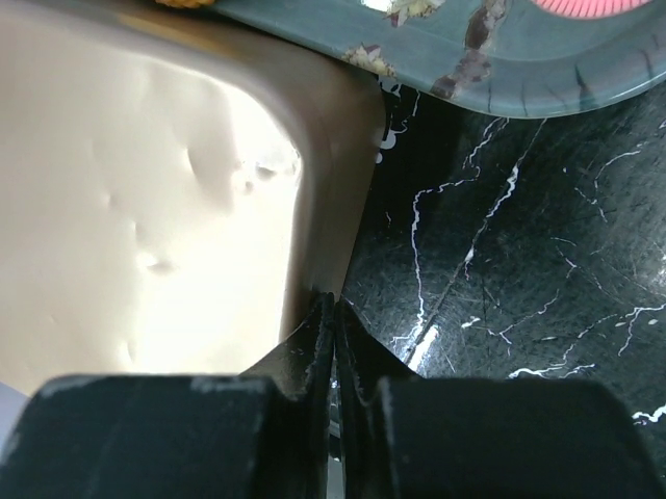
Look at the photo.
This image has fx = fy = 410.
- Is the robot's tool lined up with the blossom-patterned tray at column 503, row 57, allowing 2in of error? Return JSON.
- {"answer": false}
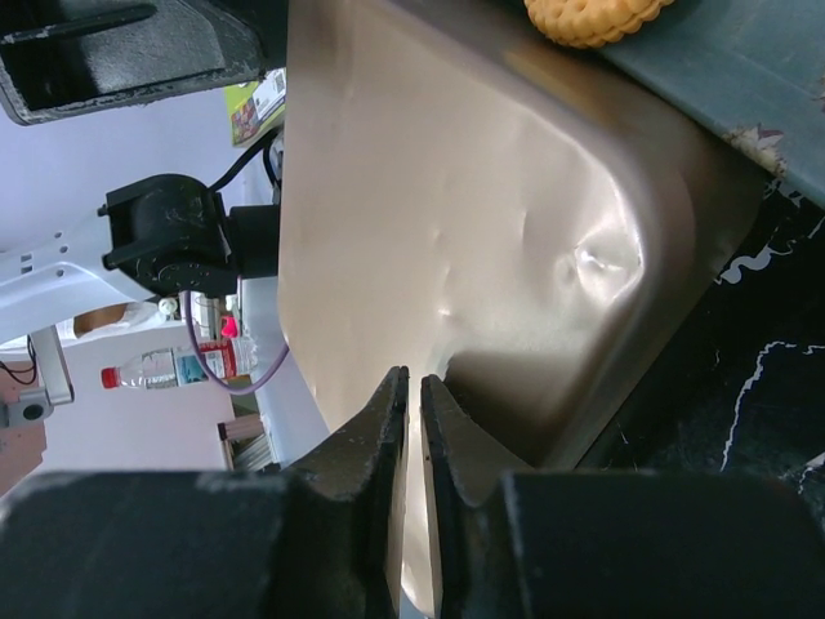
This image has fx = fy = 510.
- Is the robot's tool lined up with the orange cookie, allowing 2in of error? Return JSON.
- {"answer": false}
